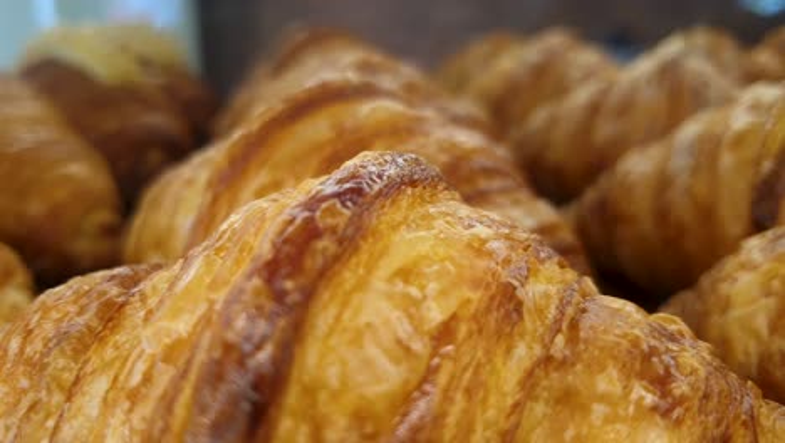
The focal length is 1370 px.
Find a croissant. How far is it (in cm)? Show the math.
Location: (324, 140)
Edge pixels: (146, 193), (488, 136)
Size in pixels = √((488 - 146)² + (193 - 136)²) = 347 px
True size ≈ 9.5 cm
Distance from the camera = focal length · true size / size in pixels = 1370 · 9.5 / 347 = 37.5 cm
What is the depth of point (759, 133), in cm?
37.4
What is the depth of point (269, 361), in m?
0.263
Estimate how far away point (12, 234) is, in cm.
41.4
